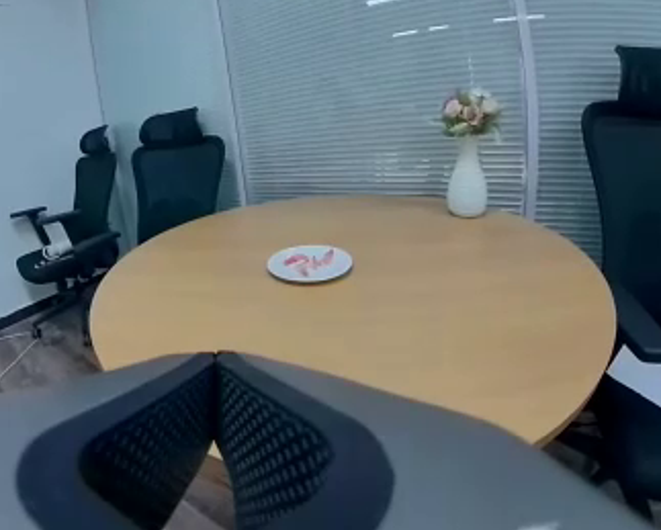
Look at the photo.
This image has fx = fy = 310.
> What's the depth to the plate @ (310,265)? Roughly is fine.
The plate @ (310,265) sits about 58 cm away.
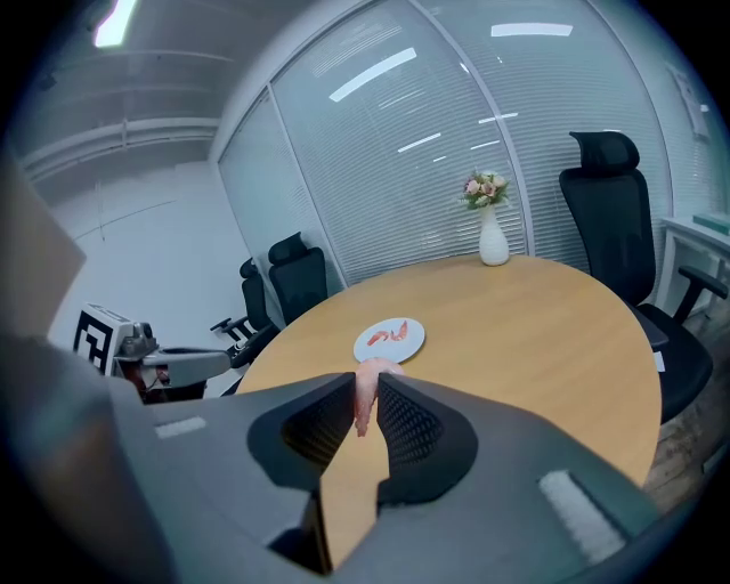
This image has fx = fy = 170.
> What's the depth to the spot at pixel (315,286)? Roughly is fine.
The spot at pixel (315,286) sits about 114 cm away.
